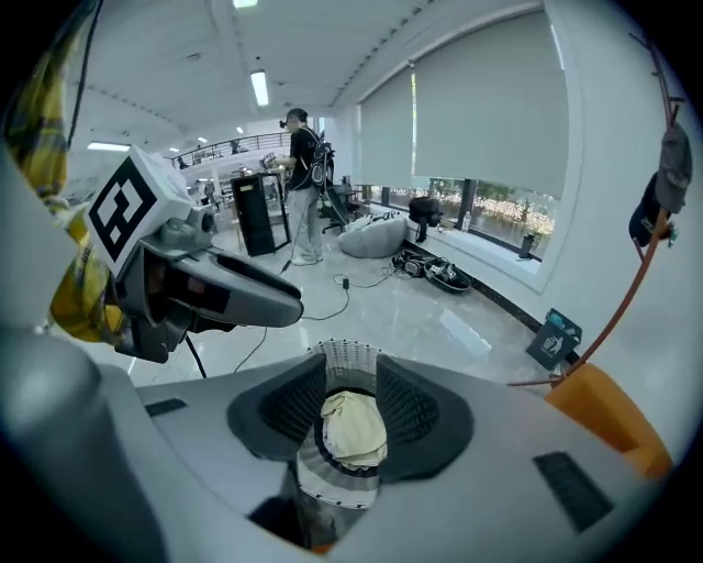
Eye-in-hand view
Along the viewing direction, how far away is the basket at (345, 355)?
51 centimetres.
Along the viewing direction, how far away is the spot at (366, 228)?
161 centimetres.
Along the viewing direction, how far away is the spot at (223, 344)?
86 centimetres.
